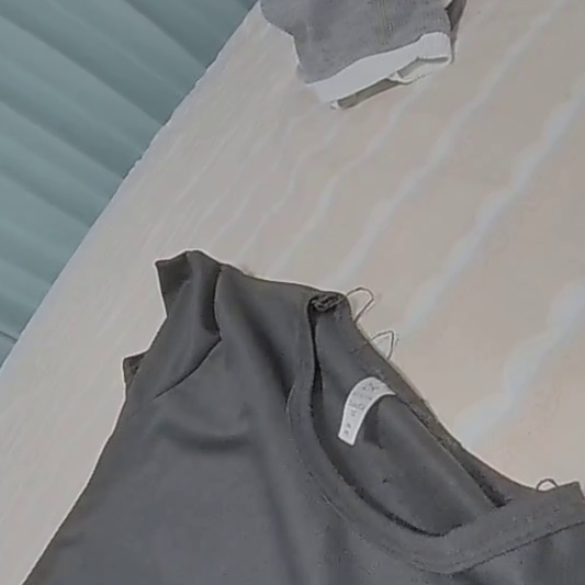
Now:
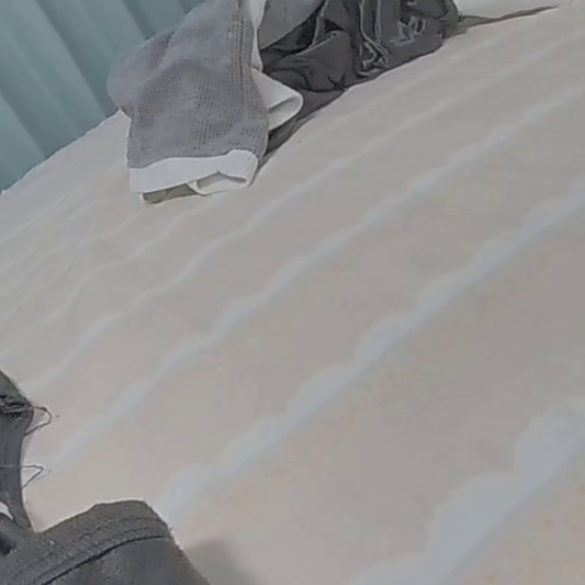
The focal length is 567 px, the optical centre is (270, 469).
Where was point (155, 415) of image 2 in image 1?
[501, 257]
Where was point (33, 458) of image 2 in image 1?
[379, 332]
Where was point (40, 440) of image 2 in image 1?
[374, 318]
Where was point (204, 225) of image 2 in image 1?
[432, 106]
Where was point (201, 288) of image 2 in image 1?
[473, 153]
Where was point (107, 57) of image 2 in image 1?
[190, 9]
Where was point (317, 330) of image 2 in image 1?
out of view
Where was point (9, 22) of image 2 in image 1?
[79, 9]
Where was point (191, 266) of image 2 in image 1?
[446, 140]
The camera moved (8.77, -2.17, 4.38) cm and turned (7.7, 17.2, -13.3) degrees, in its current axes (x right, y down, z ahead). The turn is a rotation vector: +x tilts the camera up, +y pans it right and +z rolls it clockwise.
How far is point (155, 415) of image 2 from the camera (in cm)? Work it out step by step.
In image 1: (501, 257)
Lens distortion: too large to triangulate
Depth by eye ≈ 21.9 cm
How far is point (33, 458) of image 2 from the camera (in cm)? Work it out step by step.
In image 1: (379, 332)
Lens distortion: too large to triangulate
Depth by eye ≈ 24.2 cm
